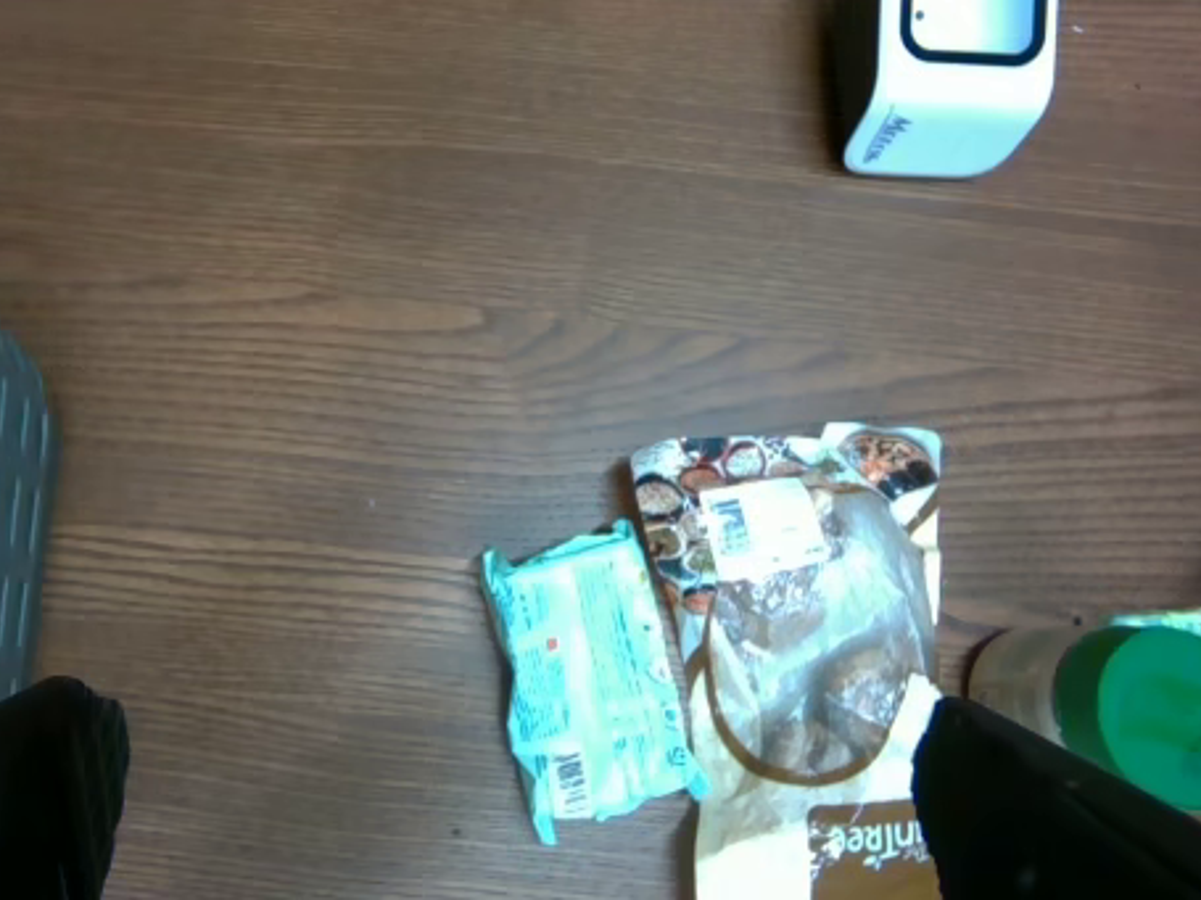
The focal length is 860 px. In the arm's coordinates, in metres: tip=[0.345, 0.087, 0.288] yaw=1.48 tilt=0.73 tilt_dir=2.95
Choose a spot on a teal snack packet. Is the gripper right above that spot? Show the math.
Teal snack packet: at (597, 740)
Spot straight below the gripper: (449, 681)
Error right in the picture ≈ 0.062 m
Error up in the picture ≈ -0.022 m
Picture right, in the arm's axes = (cos(yaw), sin(yaw)) = (cos(1.48), sin(1.48)) = (0.091, 0.996)
Picture up, in the arm's axes = (-sin(yaw), cos(yaw)) = (-0.996, 0.091)
Move = error right × picture right + error up × picture up = 0.062 × (0.091, 0.996) + (-0.022) × (-0.996, 0.091) = (0.028, 0.060) m
New position = tip + move = (0.345, 0.087) + (0.028, 0.060) = (0.373, 0.147) m
Length of the move = √(0.028² + 0.060²) = 0.066 m
Lined up (within 0.02 m)? 0.066 ≥ 0.02, so no
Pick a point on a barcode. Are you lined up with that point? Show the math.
Barcode: at (727, 508)
Spot straight below the gripper: (449, 681)
Error right in the picture ≈ 0.118 m
Error up in the picture ≈ 0.074 m
Picture right, in the arm's axes = (cos(yaw), sin(yaw)) = (cos(1.48), sin(1.48)) = (0.091, 0.996)
Picture up, in the arm's axes = (-sin(yaw), cos(yaw)) = (-0.996, 0.091)
Move = error right × picture right + error up × picture up = 0.118 × (0.091, 0.996) + 0.074 × (-0.996, 0.091) = (-0.063, 0.124) m
New position = tip + move = (0.345, 0.087) + (-0.063, 0.124) = (0.282, 0.211) m
Length of the move = √((-0.063)² + 0.124²) = 0.139 m
Lined up (within 0.02 m)? 0.139 ≥ 0.02, so no
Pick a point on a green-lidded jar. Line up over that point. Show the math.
Green-lidded jar: at (1131, 692)
Spot straight below the gripper: (449, 681)
Error right in the picture ≈ 0.253 m
Error up in the picture ≈ -0.002 m
Picture right, in the arm's axes = (cos(yaw), sin(yaw)) = (cos(1.48), sin(1.48)) = (0.091, 0.996)
Picture up, in the arm's axes = (-sin(yaw), cos(yaw)) = (-0.996, 0.091)
Move = error right × picture right + error up × picture up = 0.253 × (0.091, 0.996) + (-0.002) × (-0.996, 0.091) = (0.025, 0.252) m
New position = tip + move = (0.345, 0.087) + (0.025, 0.252) = (0.370, 0.339) m
Length of the move = √(0.025² + 0.252²) = 0.253 m
Lined up already (within 0.02 m)? 0.253 ≥ 0.02, so no
